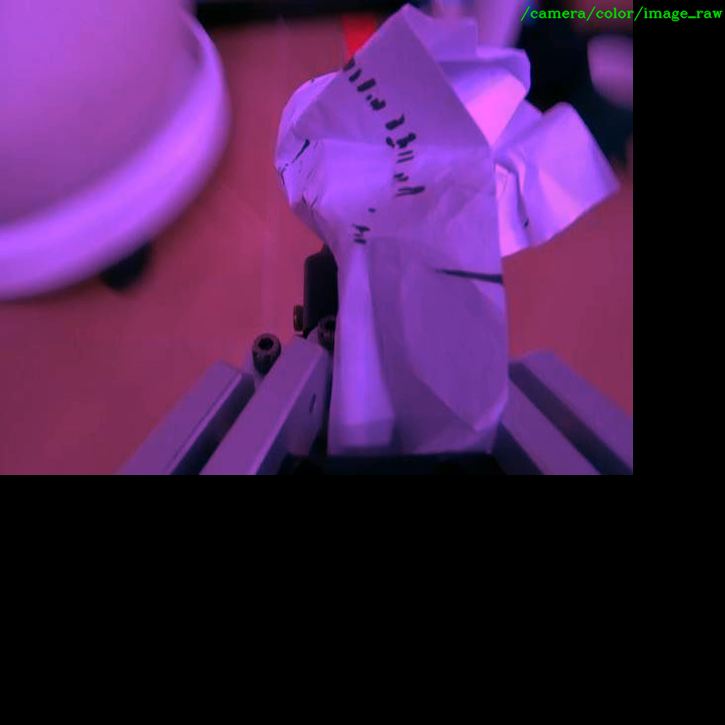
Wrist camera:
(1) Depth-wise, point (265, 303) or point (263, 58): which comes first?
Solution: point (265, 303)
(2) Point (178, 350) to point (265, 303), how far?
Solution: about 9.9 cm
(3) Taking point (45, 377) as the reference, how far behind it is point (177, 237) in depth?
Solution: about 8.9 cm
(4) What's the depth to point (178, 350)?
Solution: about 34.1 cm
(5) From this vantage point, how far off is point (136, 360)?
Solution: about 33.6 cm
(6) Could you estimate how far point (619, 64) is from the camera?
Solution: about 40.3 cm
